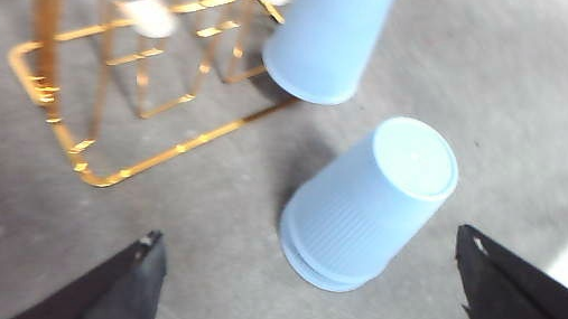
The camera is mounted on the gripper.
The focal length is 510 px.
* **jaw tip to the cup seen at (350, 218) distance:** 7.5in.
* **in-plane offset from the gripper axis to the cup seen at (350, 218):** Right by 0.9in / down by 3.7in.
